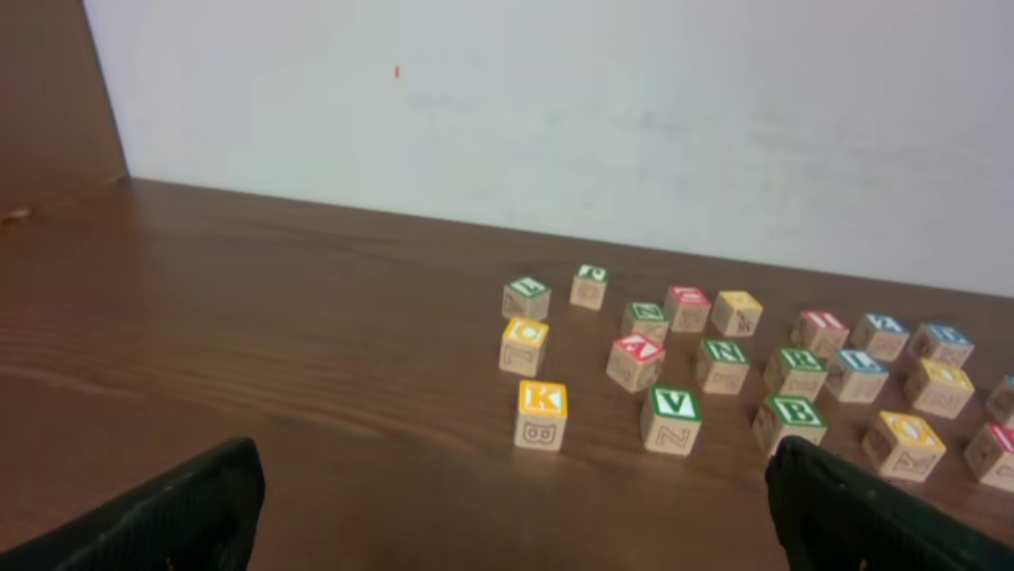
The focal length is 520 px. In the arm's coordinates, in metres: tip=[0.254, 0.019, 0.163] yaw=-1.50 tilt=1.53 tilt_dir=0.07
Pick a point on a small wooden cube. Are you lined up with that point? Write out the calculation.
Small wooden cube: pixel (903, 444)
Where the gripper would land if it went straight down: below the image
Gap right in the image ≈ 0.268 m
Gap up in the image ≈ 0.168 m
Image right, in the arm's axes = (cos(yaw), sin(yaw)) = (cos(-1.50), sin(-1.50)) = (0.071, -0.997)
Image up, in the arm's axes = (-sin(yaw), cos(yaw)) = (0.997, 0.071)
Move = gap right * image right + gap up * image up = 0.268 * (0.071, -0.997) + 0.168 * (0.997, 0.071) = (0.187, -0.255) m
New position = tip + move = (0.254, 0.019) + (0.187, -0.255) = (0.441, -0.236) m
Length of the move = sqrt(0.187^2 + (-0.255)^2) = 0.316 m
Lined up (within 0.02 m)? 0.316 >= 0.02, so no
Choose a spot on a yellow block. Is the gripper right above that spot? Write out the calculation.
Yellow block: pixel (541, 395)
Where the gripper would land if it went straight down: below the image
Gap right in the image ≈ 0.036 m
Gap up in the image ≈ 0.186 m
Image right, in the arm's axes = (cos(yaw), sin(yaw)) = (cos(-1.50), sin(-1.50)) = (0.071, -0.997)
Image up, in the arm's axes = (-sin(yaw), cos(yaw)) = (0.997, 0.071)
Move = gap right * image right + gap up * image up = 0.036 * (0.071, -0.997) + 0.186 * (0.997, 0.071) = (0.188, -0.023) m
New position = tip + move = (0.254, 0.019) + (0.188, -0.023) = (0.442, -0.004) m
Length of the move = sqrt(0.188^2 + (-0.023)^2) = 0.189 m
Lined up (within 0.02 m)? 0.189 >= 0.02, so no
